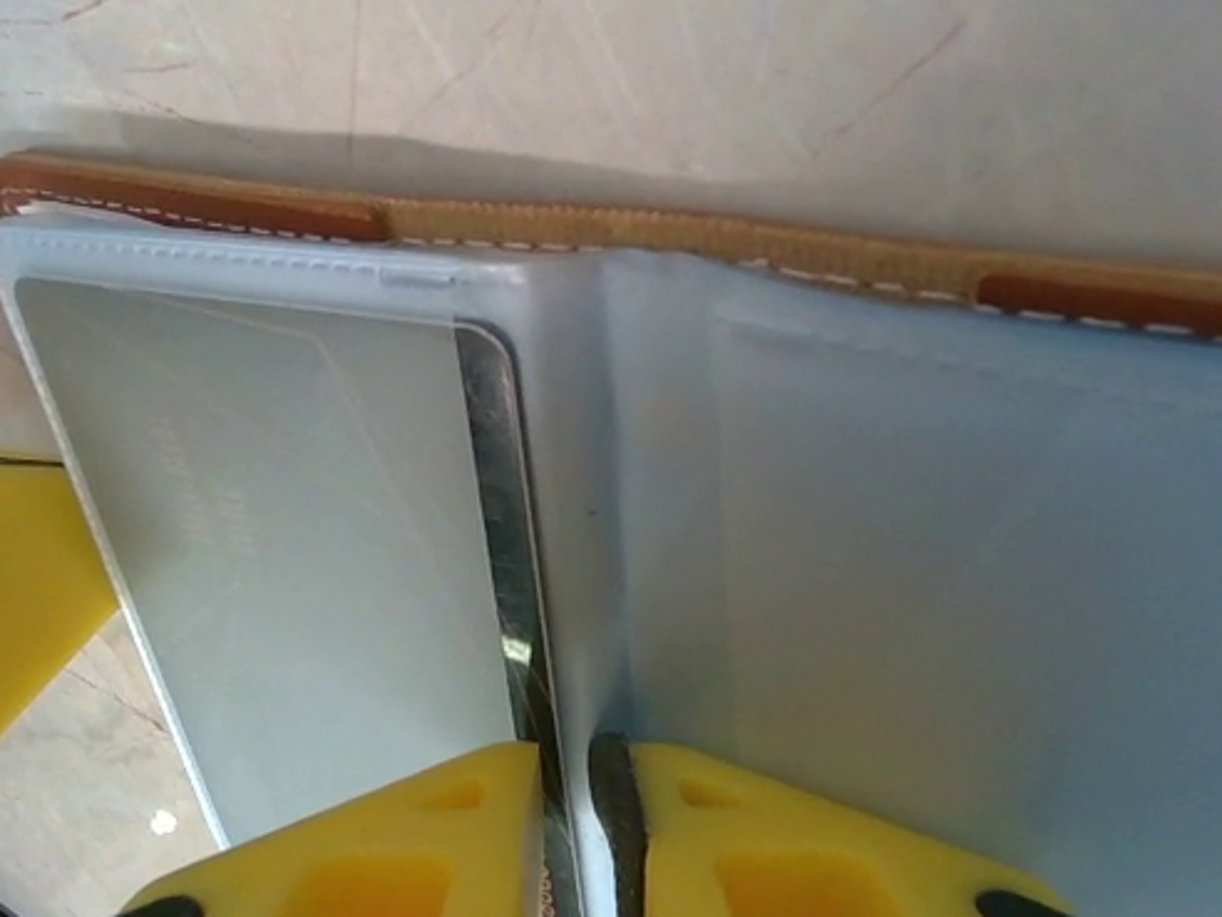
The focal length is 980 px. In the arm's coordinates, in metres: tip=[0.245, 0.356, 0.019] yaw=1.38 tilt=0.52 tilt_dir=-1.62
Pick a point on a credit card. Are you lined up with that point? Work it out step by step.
Credit card: at (507, 545)
Spot straight below the gripper: (582, 791)
Gap right in the image ~ -0.006 m
Gap up in the image ~ 0.027 m
Image right, in the arm's axes = (cos(yaw), sin(yaw)) = (cos(1.38), sin(1.38)) = (0.190, 0.982)
Image up, in the arm's axes = (-sin(yaw), cos(yaw)) = (-0.982, 0.190)
Move = gap right * image right + gap up * image up = -0.006 * (0.190, 0.982) + 0.027 * (-0.982, 0.190) = (-0.028, -0.001) m
New position = tip + move = (0.245, 0.356) + (-0.028, -0.001) = (0.217, 0.355) m
Distance to move = sqrt((-0.028)**2 + (-0.001)**2) = 0.028 m
Lined up (within 0.02 m)? 0.028 >= 0.02, so no
